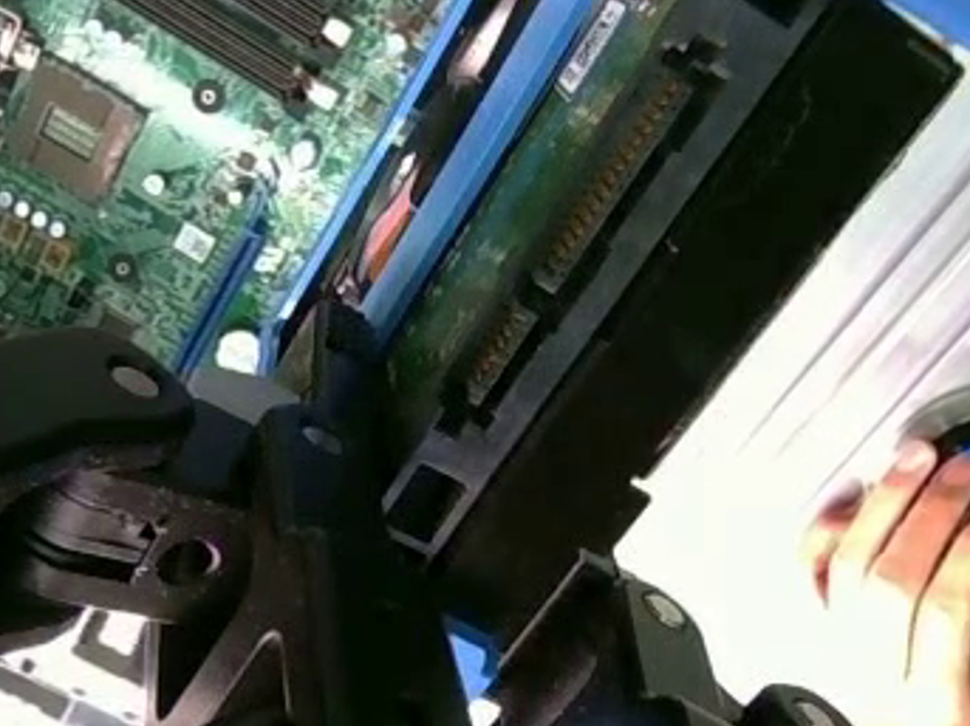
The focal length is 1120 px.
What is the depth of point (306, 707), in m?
0.084
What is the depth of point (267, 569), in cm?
10.2
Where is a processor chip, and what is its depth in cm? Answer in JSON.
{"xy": [72, 139], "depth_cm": 41.5}
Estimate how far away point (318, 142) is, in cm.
40.9
